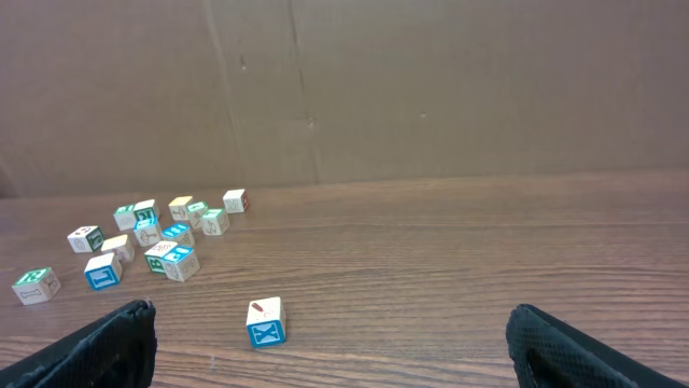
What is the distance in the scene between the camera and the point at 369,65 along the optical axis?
0.55 metres

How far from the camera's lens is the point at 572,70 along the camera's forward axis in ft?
1.68

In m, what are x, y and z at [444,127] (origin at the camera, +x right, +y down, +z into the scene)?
(0.170, -0.107, 0.578)

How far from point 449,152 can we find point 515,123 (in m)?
0.11

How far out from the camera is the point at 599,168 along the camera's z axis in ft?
1.84

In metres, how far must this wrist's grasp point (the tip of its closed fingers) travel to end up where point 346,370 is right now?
0.23

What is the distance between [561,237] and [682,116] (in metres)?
0.30

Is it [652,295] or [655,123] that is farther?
[655,123]

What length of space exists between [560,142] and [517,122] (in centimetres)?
7.7

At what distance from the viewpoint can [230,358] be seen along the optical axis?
0.32 metres

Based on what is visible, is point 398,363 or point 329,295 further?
point 329,295

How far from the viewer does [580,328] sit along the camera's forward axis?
297mm

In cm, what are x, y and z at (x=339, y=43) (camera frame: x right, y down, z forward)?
(-0.3, -23.3, 54.6)

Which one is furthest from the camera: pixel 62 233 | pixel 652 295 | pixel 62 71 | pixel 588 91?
pixel 62 71

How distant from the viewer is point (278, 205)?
0.59 meters

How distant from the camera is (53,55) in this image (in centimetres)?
65.5

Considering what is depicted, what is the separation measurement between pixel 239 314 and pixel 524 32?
535 millimetres

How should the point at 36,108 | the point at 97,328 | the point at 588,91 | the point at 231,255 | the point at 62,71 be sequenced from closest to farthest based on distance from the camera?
the point at 97,328
the point at 231,255
the point at 588,91
the point at 62,71
the point at 36,108

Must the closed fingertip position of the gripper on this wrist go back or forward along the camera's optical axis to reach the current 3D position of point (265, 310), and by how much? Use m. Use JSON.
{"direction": "forward", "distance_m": 0.231}

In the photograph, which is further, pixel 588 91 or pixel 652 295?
pixel 588 91

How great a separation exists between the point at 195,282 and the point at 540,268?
15.62 inches

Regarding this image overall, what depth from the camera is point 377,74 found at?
55.8 centimetres

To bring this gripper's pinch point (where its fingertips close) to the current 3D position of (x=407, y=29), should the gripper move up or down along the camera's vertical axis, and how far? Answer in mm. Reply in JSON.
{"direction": "up", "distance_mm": 280}

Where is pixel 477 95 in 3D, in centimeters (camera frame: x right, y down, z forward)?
(21.4, -15.3, 54.8)

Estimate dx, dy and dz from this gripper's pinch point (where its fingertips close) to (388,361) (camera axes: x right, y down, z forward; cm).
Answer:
(3.9, 10.7, 19.8)

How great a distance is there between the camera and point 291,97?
0.59 m

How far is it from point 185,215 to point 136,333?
523 mm
